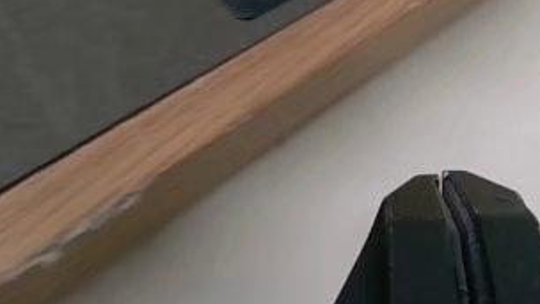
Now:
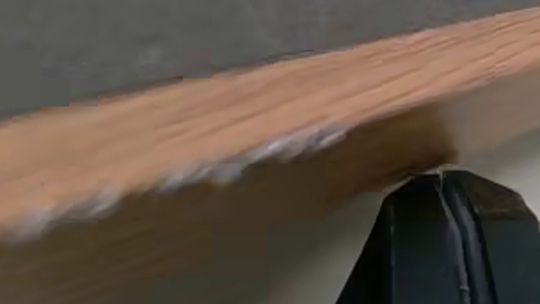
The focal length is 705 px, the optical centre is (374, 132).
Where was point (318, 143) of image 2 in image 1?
moved
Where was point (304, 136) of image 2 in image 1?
moved
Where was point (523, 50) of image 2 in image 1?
moved
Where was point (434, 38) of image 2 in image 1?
moved
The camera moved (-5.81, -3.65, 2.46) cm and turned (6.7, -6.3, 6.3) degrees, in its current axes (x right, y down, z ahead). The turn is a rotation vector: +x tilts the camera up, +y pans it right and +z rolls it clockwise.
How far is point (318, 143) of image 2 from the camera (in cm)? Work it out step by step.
Match in image 1: it moved, so can't triangulate
Estimated depth ≈ 7.1 cm
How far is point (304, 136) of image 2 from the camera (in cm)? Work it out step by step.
Match in image 1: it moved, so can't triangulate
Estimated depth ≈ 7.0 cm
